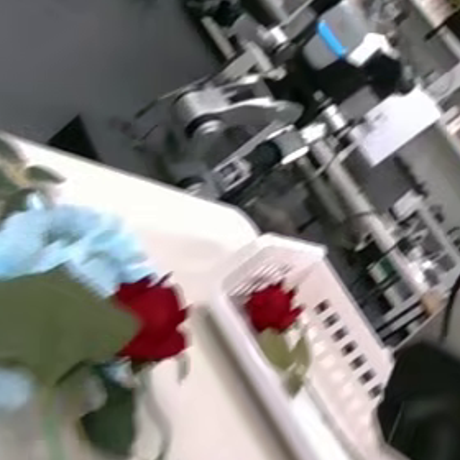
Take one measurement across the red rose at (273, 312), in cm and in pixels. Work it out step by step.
Physical span ≈ 6.4 cm
Edges: (263, 287), (282, 331)
Apparent span = √((282 − 263)² + (331 − 287)²) = 48 px
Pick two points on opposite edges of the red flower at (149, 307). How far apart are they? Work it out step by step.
Physical span ≈ 6.6 cm
Edges: (145, 278), (157, 361)
Apparent span = √((157 − 145)² + (361 − 278)²) = 84 px
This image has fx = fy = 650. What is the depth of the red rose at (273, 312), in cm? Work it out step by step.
Distance from the camera = focal length × physical span / apparent span = 650 × 6.4 / 48 = 86.7 cm
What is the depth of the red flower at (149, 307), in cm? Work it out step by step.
Distance from the camera = focal length × physical span / apparent span = 650 × 6.6 / 84 = 51.1 cm
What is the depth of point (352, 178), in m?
3.335
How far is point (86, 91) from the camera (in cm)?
313.2
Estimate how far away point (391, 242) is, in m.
3.023
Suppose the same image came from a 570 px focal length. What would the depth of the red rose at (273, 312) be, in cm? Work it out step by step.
Distance from the camera = focal length × physical span / apparent span = 570 × 6.4 / 48 = 76.0 cm
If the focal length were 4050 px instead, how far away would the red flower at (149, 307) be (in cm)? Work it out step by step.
Distance from the camera = focal length × physical span / apparent span = 4050 × 6.6 / 84 = 318.2 cm
